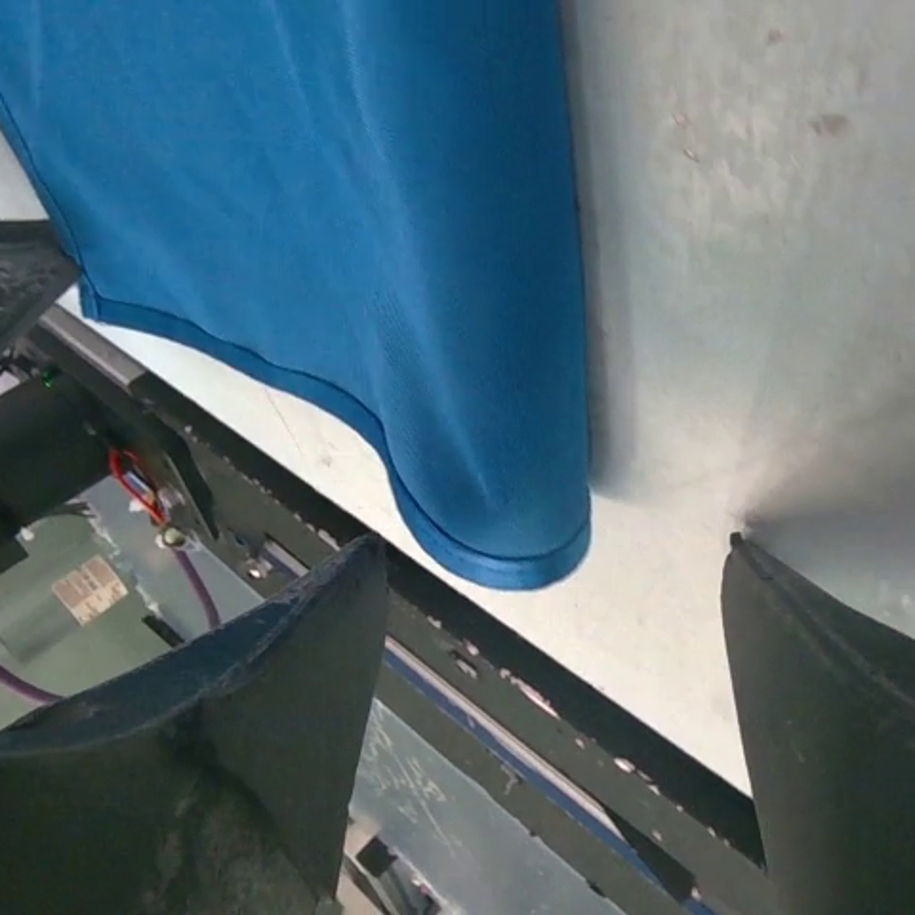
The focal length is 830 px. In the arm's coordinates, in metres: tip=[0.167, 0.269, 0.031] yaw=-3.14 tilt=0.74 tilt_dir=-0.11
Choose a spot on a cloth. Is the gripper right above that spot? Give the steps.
Cloth: pixel (294, 157)
Going straight down, the gripper lands at: (574, 532)
Gap right in the image ~ -0.088 m
Gap up in the image ~ 0.040 m
Image right, in the arm's axes = (cos(yaw), sin(yaw)) = (cos(-3.14), sin(-3.14)) = (-1.000, -0.002)
Image up, in the arm's axes = (-sin(yaw), cos(yaw)) = (0.002, -1.000)
Move = gap right * image right + gap up * image up = -0.088 * (-1.000, -0.002) + 0.040 * (0.002, -1.000) = (0.088, -0.040) m
Goal = tip + move = (0.167, 0.269) + (0.088, -0.040) = (0.255, 0.229) m
Distance to move = sqrt(0.088**2 + (-0.040)**2) = 0.097 m
Lined up (within 0.02 m)? 0.097 >= 0.02, so no
